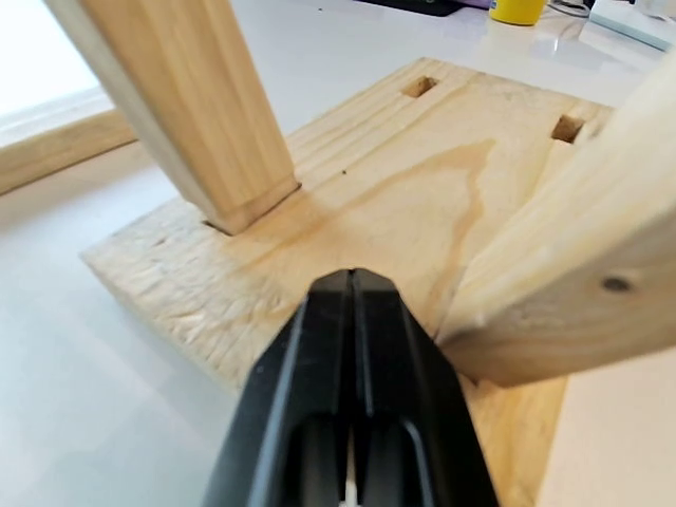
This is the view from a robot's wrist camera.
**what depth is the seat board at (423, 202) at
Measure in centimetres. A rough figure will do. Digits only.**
13

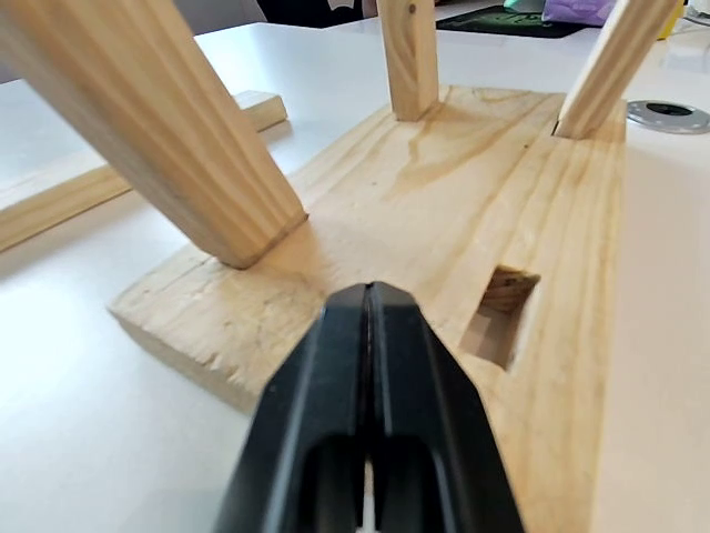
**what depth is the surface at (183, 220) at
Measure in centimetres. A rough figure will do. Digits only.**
12

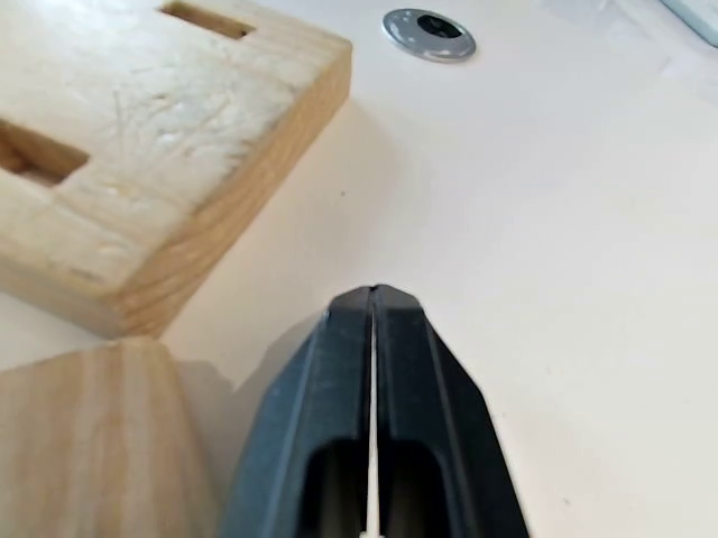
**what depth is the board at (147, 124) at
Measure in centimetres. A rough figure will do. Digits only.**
9

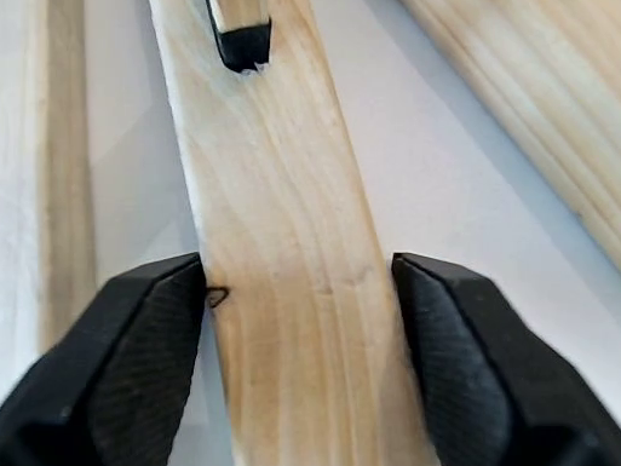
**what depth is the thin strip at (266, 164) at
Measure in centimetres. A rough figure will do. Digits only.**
9

